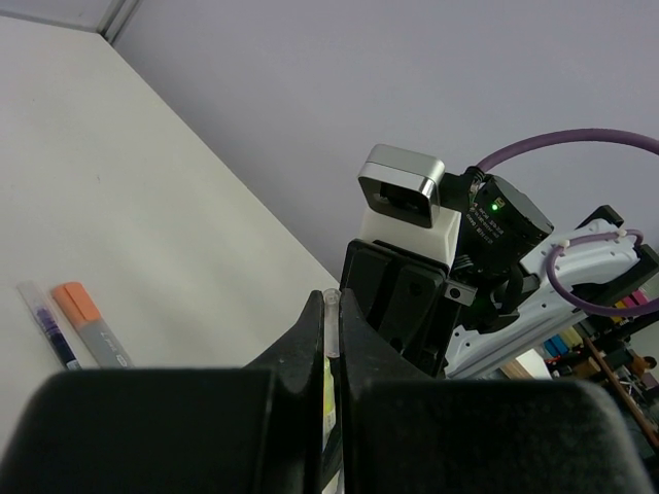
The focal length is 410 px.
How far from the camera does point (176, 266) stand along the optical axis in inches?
19.87

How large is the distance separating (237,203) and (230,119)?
0.200 m

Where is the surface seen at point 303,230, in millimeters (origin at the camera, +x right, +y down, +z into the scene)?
(-68, -40, 852)

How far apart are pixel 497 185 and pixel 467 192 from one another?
0.083 m

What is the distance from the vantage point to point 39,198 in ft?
1.374

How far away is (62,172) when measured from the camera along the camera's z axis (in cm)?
46.2

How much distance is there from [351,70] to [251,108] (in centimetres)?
20.7

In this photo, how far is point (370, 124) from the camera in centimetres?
75.1

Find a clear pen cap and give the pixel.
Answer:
(332, 321)

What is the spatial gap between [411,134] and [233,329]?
47.4cm

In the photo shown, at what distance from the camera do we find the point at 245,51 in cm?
74.9

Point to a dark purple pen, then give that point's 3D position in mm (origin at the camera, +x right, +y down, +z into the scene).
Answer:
(47,329), at (-244, 69, 338)

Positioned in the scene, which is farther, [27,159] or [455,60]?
[455,60]

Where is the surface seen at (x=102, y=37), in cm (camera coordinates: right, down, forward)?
(-42.6, -38.7, 73.0)

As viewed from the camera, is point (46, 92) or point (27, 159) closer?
point (27, 159)

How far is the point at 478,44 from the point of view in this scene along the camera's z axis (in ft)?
2.202

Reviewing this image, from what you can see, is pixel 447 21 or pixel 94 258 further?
pixel 447 21

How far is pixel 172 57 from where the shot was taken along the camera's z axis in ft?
2.550

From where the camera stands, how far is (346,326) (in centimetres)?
10.6
